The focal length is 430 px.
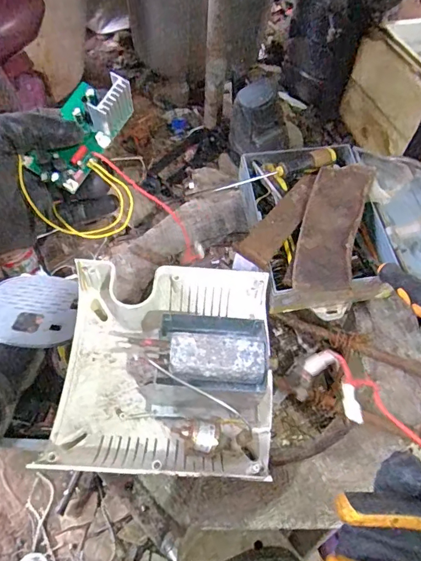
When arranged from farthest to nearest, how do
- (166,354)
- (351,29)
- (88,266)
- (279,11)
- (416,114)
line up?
(279,11), (351,29), (416,114), (88,266), (166,354)

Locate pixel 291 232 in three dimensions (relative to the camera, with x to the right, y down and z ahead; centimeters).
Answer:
(9.6, -5.7, 51.1)

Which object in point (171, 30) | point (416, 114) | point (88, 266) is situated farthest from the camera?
point (171, 30)

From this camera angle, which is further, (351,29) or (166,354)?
(351,29)

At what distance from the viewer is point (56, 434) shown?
430 mm

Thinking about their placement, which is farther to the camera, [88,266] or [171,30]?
[171,30]

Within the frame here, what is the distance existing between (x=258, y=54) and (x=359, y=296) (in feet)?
3.69

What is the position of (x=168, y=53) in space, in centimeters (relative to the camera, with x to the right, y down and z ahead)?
(-12.1, -66.2, 125.5)

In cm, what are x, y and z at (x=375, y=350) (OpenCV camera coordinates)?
(19.2, 8.1, 49.9)

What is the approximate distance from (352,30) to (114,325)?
3.096ft

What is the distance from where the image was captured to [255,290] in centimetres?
48.2

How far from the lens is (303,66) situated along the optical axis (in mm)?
1192

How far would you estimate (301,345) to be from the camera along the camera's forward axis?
34.69 inches

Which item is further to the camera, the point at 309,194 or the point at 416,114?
the point at 416,114

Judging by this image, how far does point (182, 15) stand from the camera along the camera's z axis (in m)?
1.20

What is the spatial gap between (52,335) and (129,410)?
306 millimetres

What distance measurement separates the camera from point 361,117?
1.09 meters

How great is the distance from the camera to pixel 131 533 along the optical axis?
71.4 cm

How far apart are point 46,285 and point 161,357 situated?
1.472 ft

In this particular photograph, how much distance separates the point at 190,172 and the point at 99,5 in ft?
2.22

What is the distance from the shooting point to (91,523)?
722 millimetres

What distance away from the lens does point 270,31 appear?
140.5cm

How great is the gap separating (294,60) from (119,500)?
3.809 feet
